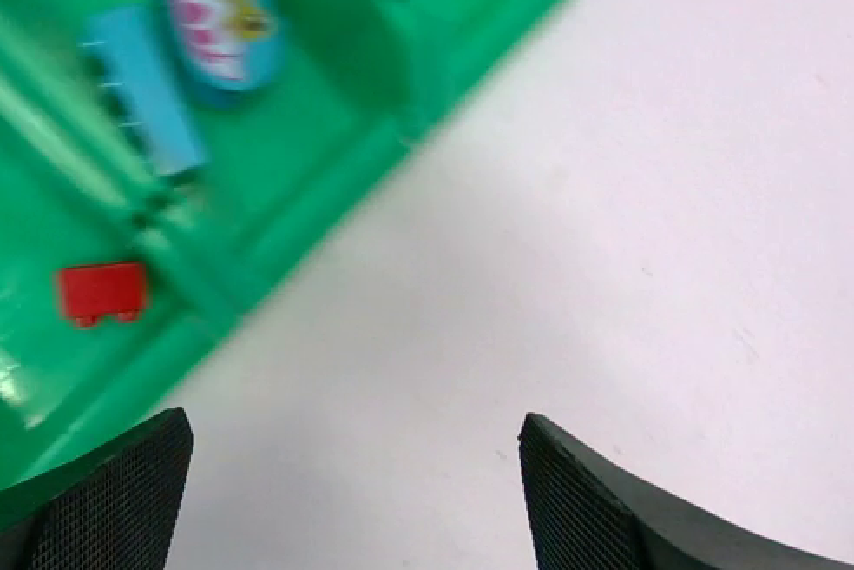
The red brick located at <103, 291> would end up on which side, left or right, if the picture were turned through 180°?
right
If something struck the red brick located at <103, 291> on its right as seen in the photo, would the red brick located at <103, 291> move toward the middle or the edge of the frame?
the edge
